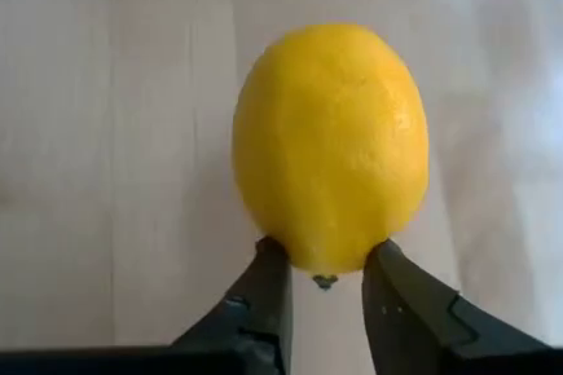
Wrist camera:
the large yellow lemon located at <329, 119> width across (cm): 4.9
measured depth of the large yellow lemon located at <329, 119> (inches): 3.8
